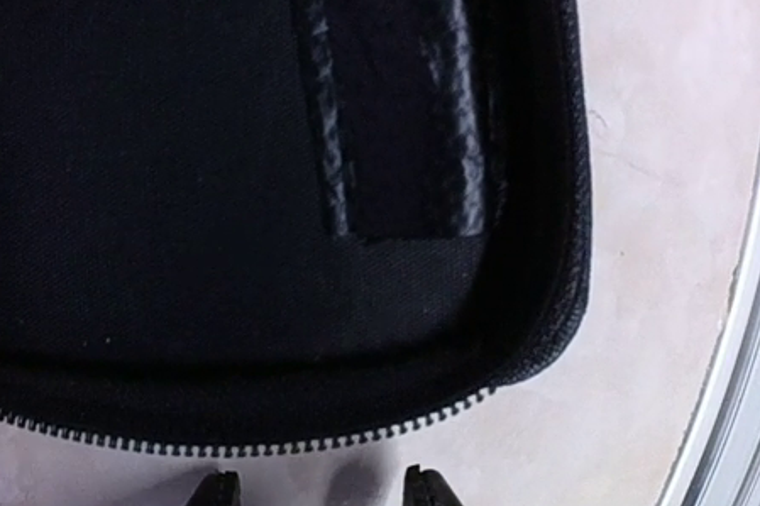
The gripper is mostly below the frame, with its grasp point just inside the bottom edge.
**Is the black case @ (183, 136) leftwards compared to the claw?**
yes

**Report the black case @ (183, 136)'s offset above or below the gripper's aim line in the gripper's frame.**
60 millimetres up

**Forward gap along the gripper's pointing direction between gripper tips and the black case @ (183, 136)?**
13 millimetres

